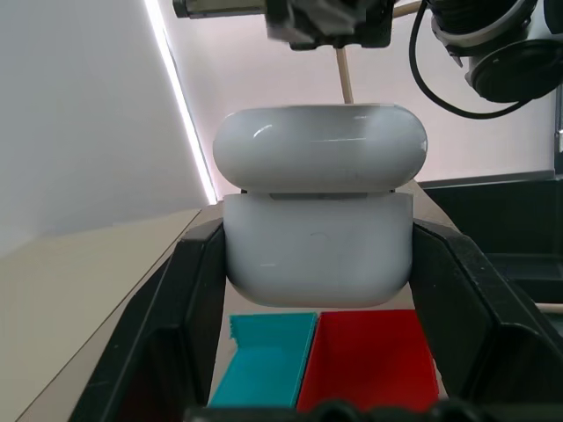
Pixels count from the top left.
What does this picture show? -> A dark two-fingered gripper holds a glossy white rounded case above a table with a teal container and a red container, with robotic equipment overhead.
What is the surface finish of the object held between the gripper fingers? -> Smooth and glossy
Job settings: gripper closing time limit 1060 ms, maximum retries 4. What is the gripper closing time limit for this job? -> The gripper closing time limit is 1060 ms.
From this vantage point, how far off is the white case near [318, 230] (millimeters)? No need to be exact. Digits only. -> 87
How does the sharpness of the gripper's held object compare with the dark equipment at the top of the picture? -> The held object looks fairly sharp, while parts of the equipment at the top look softer and blurrier.
